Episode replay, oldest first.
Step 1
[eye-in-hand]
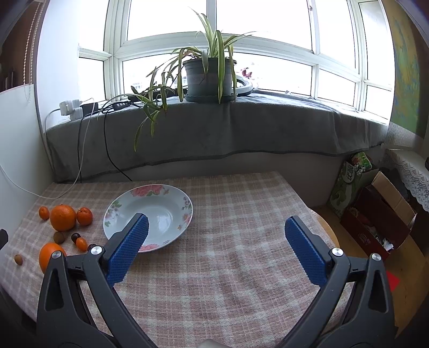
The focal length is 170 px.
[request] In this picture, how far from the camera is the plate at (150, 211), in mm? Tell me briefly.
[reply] Roughly 316mm from the viewpoint.
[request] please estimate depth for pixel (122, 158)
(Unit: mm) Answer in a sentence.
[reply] That's 428mm.
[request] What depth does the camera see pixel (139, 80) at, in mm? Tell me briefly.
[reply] About 995mm from the camera.
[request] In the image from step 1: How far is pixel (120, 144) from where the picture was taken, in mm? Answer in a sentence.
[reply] It's roughly 408mm from the lens.
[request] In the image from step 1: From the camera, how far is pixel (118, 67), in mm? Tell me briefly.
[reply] About 869mm from the camera.
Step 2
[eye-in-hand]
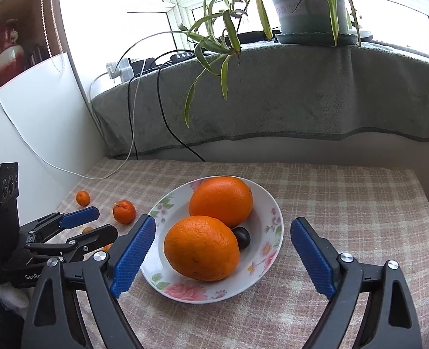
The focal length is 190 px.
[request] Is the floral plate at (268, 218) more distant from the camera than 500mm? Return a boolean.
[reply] False
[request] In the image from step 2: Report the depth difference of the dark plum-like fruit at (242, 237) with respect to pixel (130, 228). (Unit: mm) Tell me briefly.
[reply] -89mm.
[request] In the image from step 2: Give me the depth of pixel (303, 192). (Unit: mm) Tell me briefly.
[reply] Looks like 248mm.
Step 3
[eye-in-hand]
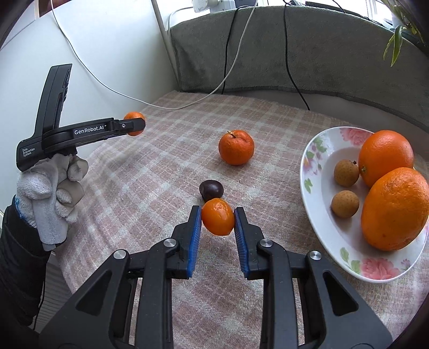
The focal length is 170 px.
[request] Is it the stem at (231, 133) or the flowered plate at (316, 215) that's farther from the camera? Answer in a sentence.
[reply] The stem is deeper.
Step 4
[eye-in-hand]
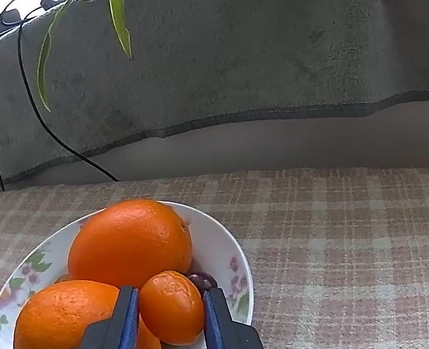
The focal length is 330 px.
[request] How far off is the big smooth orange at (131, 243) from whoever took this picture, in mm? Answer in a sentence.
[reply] I'd say 162mm.
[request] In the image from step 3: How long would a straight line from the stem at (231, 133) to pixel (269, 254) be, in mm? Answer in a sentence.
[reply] They're about 135mm apart.
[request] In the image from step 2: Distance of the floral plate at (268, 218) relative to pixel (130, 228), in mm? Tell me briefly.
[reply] Around 222mm, point to point.
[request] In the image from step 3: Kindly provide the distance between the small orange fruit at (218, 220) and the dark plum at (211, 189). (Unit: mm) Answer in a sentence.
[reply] It's about 50mm.
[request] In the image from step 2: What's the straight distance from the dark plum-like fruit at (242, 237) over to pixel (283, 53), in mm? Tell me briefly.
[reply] Best guess: 260mm.
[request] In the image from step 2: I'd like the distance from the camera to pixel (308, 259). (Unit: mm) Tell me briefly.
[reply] 80mm, roughly.
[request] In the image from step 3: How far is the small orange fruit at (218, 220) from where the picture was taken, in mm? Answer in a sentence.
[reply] It's 110mm away.
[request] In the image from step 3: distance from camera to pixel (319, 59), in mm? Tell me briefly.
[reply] Roughly 197mm from the viewpoint.
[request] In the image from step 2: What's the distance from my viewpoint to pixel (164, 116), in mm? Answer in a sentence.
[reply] It's about 352mm away.
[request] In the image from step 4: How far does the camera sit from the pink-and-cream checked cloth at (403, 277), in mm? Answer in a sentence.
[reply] The pink-and-cream checked cloth at (403, 277) sits about 173mm away.
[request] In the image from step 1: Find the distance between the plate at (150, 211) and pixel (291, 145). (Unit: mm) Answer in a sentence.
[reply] It's about 438mm.
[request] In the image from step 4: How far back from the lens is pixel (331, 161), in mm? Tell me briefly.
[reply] Roughly 292mm.
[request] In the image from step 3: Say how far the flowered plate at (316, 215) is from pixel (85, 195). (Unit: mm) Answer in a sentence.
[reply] They're about 312mm apart.
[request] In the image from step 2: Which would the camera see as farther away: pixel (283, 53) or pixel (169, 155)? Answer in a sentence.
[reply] I think pixel (169, 155).
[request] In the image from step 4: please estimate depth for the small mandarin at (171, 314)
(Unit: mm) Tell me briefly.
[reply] 104mm, roughly.
